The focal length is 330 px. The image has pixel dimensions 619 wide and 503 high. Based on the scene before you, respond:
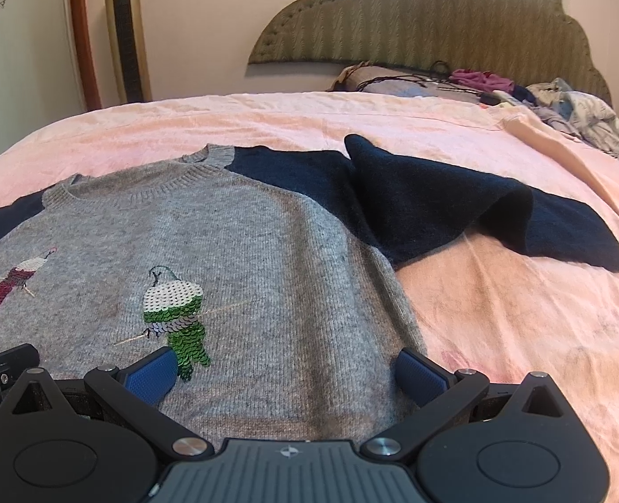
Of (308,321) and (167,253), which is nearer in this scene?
(308,321)

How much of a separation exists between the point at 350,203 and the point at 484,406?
160mm

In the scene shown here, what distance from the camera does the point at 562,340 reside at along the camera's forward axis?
5.27 inches

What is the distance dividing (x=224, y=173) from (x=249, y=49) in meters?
1.106

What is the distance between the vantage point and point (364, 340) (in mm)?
130

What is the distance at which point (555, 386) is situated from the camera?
0.069 metres

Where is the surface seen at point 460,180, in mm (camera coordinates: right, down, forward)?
(89, -42, 177)

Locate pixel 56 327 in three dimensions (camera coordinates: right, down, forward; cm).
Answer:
(-13.8, 3.9, 13.7)

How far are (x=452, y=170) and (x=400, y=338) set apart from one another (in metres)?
0.108

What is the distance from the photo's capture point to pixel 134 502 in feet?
0.114

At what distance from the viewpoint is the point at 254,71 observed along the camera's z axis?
114.8 centimetres

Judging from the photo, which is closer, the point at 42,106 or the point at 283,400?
the point at 283,400

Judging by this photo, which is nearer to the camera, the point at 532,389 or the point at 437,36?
the point at 532,389

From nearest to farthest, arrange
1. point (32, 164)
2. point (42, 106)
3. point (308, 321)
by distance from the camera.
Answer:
point (308, 321), point (32, 164), point (42, 106)

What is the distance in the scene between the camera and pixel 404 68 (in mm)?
1145

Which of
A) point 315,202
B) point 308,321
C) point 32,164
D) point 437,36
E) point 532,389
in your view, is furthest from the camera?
point 437,36

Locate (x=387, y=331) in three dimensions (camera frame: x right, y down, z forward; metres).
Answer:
(0.035, 0.035, 0.143)

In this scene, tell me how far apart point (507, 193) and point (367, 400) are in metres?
0.147

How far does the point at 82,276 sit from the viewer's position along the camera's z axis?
0.168 meters

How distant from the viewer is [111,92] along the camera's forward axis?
1.089 metres

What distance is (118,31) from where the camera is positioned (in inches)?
31.52

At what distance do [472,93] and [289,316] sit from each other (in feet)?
3.488

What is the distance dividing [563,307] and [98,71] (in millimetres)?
1552
